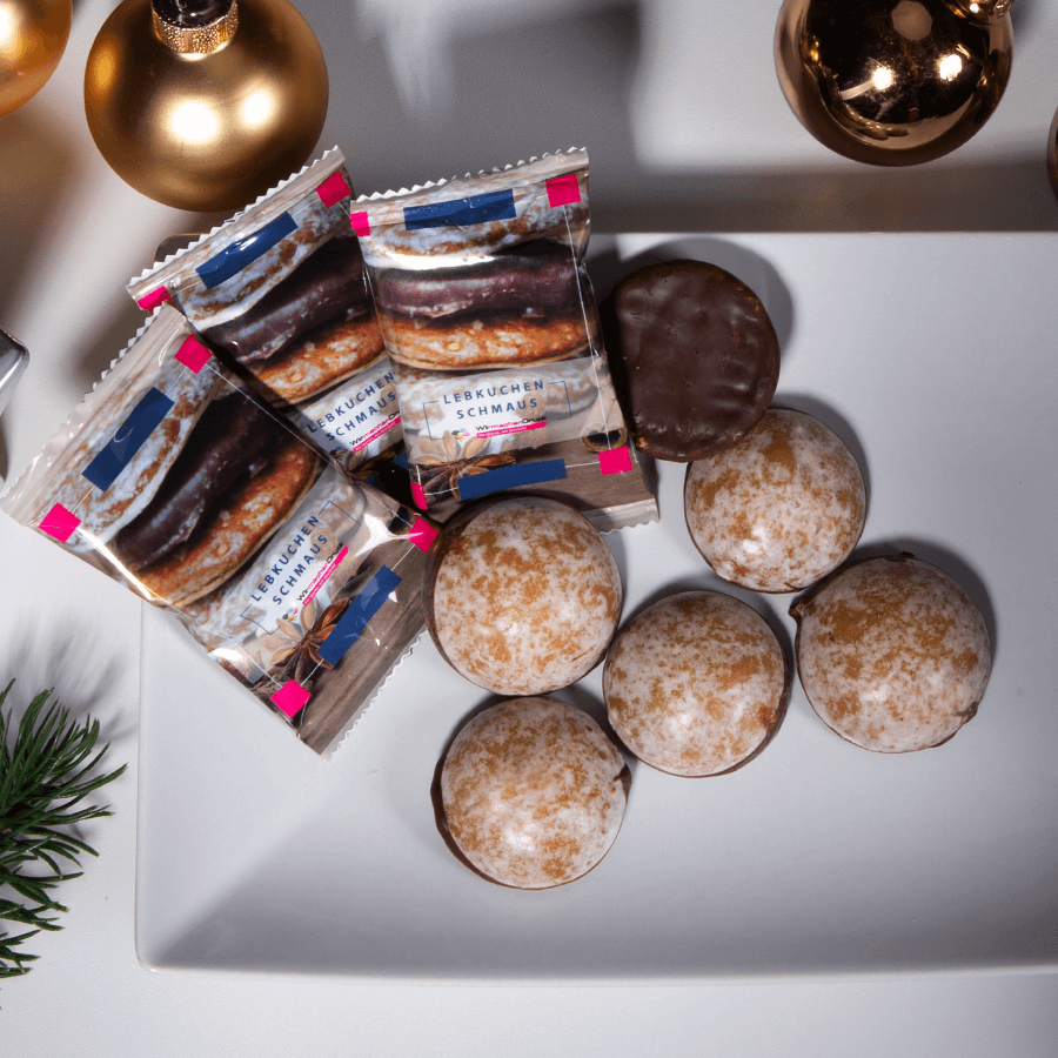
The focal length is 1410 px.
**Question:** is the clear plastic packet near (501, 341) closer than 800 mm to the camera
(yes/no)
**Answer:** yes

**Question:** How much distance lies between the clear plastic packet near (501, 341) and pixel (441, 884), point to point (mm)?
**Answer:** ~139 mm

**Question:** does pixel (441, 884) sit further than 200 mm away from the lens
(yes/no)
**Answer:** yes

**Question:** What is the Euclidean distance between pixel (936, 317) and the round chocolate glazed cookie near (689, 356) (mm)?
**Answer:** ~71 mm

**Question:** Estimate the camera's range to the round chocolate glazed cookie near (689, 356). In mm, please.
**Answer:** ~356 mm

